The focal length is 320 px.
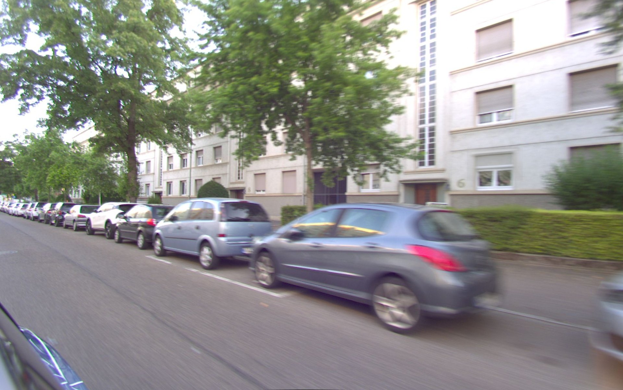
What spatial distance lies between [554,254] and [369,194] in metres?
12.0

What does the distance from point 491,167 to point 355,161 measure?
763cm

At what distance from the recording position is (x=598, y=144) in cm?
1260

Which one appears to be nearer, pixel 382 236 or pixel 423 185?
pixel 382 236

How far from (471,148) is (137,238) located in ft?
49.0

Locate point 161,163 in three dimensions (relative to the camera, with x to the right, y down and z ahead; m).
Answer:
(-18.78, -3.86, 41.89)

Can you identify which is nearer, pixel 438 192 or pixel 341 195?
pixel 438 192

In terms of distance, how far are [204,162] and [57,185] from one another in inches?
878

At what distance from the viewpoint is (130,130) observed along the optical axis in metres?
24.8

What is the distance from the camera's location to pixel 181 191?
123 feet

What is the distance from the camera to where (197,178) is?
34.3 meters

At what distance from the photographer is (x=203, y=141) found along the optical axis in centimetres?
3369

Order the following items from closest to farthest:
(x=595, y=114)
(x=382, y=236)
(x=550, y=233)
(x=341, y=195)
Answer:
1. (x=382, y=236)
2. (x=550, y=233)
3. (x=595, y=114)
4. (x=341, y=195)

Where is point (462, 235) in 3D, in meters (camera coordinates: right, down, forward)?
(1.86, 0.48, 3.86)

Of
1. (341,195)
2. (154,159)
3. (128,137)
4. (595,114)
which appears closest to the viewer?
(595,114)

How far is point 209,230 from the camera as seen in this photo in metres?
7.13

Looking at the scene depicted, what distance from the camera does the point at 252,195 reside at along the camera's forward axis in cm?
2761

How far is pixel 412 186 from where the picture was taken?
59.4 feet

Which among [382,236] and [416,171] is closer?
[382,236]

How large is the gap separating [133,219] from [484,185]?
50.5 feet

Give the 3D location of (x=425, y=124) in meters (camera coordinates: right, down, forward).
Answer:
(6.56, -3.70, 17.84)

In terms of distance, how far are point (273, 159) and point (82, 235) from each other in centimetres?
1390

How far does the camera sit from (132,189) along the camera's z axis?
82.4 ft
